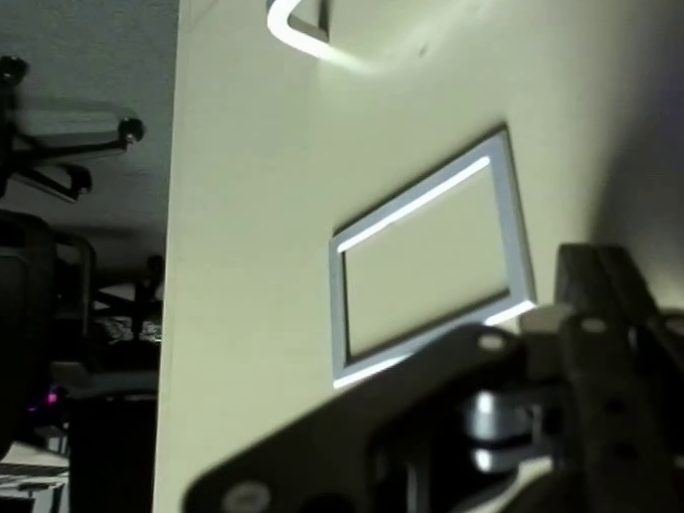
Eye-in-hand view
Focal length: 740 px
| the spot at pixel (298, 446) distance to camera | 9.7 centimeters |
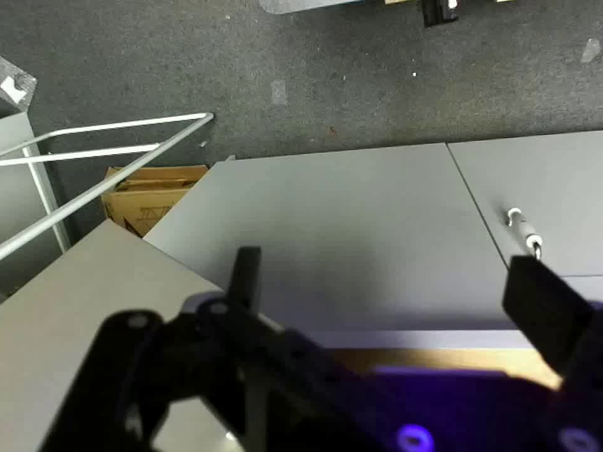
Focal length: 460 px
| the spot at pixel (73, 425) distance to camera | 7.7 centimeters |
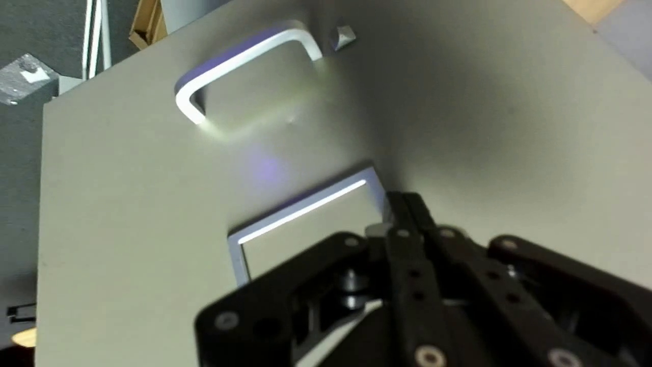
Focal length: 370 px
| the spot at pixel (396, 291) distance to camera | 9.0 centimeters |
